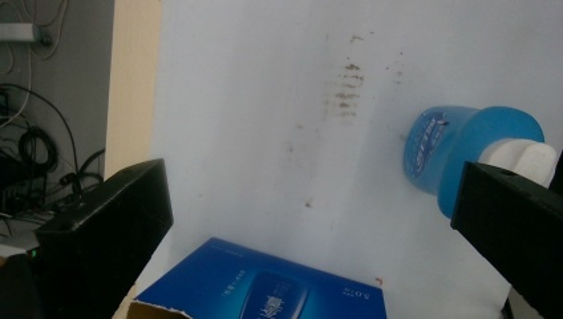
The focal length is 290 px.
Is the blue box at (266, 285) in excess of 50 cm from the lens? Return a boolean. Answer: False
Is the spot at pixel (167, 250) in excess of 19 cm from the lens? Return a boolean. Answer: True
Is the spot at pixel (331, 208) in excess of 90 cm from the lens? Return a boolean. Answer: False
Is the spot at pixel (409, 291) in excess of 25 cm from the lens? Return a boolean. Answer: True
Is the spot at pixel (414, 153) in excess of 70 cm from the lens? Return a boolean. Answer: False
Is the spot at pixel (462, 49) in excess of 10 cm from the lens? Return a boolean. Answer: True
